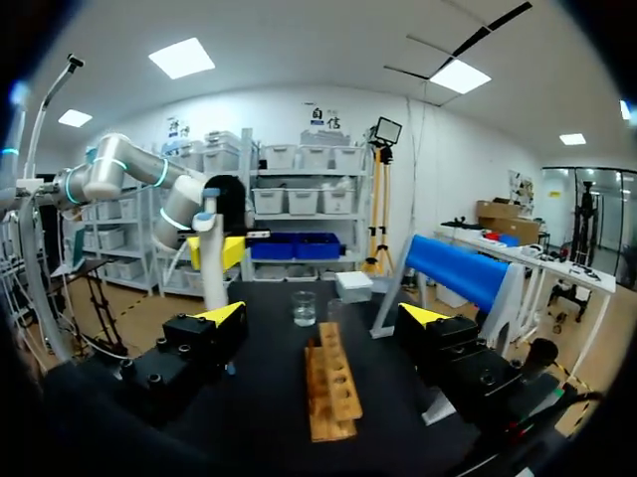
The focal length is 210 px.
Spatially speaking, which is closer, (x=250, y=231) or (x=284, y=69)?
(x=250, y=231)

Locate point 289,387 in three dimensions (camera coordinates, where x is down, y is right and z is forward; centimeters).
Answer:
(29.6, -6.5, 31.8)

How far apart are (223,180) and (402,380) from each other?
0.479 metres

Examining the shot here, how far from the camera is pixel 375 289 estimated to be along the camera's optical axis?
700 mm

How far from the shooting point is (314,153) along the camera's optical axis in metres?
1.878

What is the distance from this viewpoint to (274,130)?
89.84 inches

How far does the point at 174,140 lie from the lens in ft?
6.946

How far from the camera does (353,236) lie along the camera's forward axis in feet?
8.311

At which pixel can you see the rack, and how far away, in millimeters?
(333,393), 229 millimeters

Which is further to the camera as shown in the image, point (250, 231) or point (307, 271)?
point (307, 271)

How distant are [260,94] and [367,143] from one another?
5.103 ft

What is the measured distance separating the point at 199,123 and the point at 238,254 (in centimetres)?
286.1

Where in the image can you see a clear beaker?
(304, 308)

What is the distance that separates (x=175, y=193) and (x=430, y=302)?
8.094 feet

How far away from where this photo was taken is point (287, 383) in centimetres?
32.8

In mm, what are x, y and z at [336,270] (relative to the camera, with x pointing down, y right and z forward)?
(459, 166, 2487)

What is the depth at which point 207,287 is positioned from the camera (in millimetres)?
177

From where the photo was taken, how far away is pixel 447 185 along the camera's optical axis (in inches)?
103.85

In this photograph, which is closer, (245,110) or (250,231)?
(250,231)
